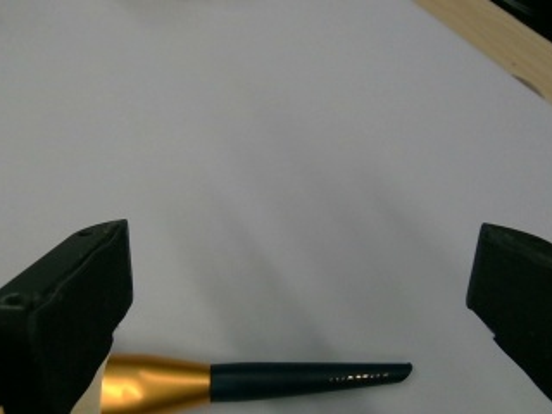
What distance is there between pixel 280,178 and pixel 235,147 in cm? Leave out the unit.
3.7

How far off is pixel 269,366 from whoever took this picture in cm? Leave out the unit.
18.0

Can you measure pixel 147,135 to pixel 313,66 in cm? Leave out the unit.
13.6

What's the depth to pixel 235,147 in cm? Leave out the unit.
24.8

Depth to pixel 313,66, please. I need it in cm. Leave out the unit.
28.9

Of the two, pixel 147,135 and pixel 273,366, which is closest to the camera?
pixel 273,366

